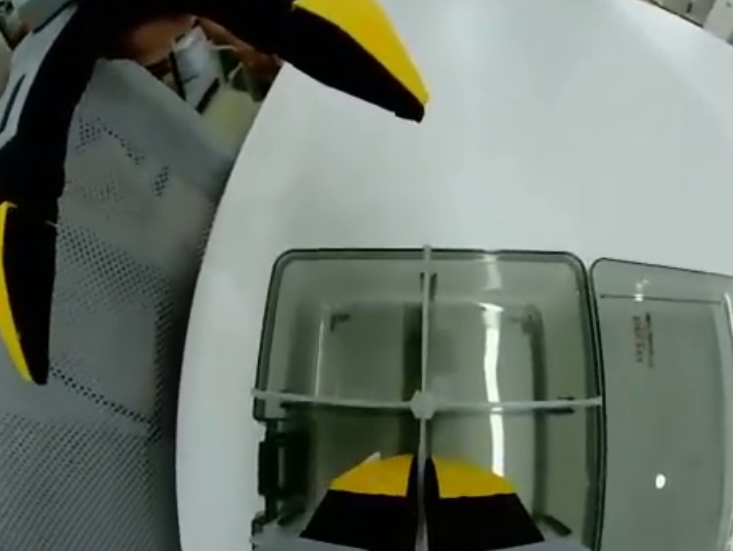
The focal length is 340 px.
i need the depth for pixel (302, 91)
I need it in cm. 25.4 cm
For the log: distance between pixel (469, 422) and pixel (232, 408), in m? 0.116 m
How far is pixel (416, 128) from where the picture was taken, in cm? 21.0 cm
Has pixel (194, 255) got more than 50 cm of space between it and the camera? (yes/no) no
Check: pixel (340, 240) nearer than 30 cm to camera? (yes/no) yes
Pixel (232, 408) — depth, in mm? 156 mm
